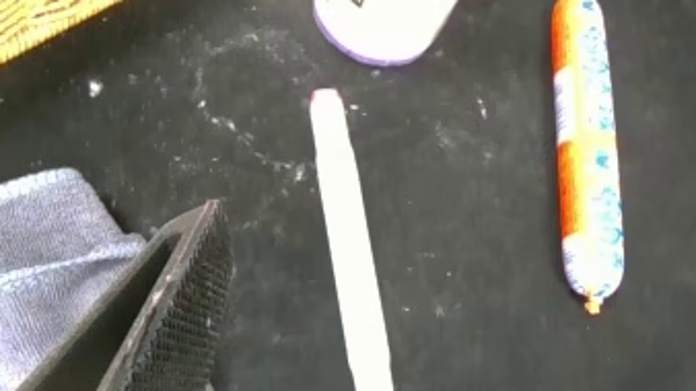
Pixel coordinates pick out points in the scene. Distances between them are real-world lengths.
d(point x=493, y=89, point x=157, y=112) - 16.3 cm
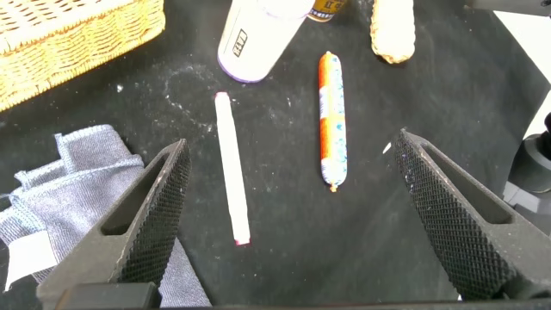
d(point x=293, y=160, point x=380, y=63) - 22.2 cm
